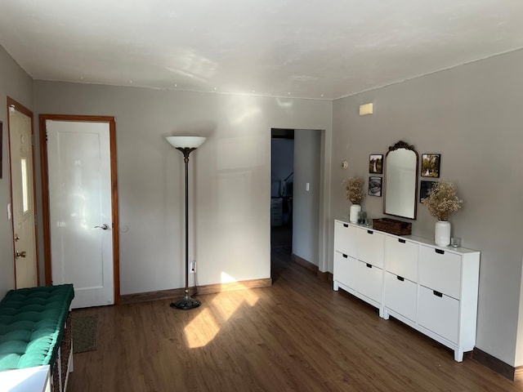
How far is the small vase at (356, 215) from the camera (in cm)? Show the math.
Edge pixels: (356, 204), (354, 223)
True span ≈ 22.8 cm
Span in the image = √((356 − 354)² + (223 − 204)²) = 19 px
Focal length ≈ 400 px
Depth = focal length × true span / span in the image = 400 × 22.8 / 19 = 480.0 cm
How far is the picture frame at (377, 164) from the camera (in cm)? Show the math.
Edge pixels: (376, 154), (376, 174)
True span ≈ 22.3 cm
Span in the image = 174 − 154 = 20 px
Depth = focal length × true span / span in the image = 400 × 22.3 / 20 = 446.0 cm
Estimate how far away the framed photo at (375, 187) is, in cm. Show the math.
Edge pixels: (375, 176), (375, 196)
True span ≈ 23.1 cm
Span in the image = 196 − 176 = 20 px
Depth = focal length × true span / span in the image = 400 × 23.1 / 20 = 462.0 cm
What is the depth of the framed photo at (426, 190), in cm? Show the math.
Edge pixels: (421, 180), (421, 203)
True span ≈ 21.7 cm
Span in the image = 203 − 180 = 23 px
Depth = focal length × true span / span in the image = 400 × 21.7 / 23 = 377.4 cm
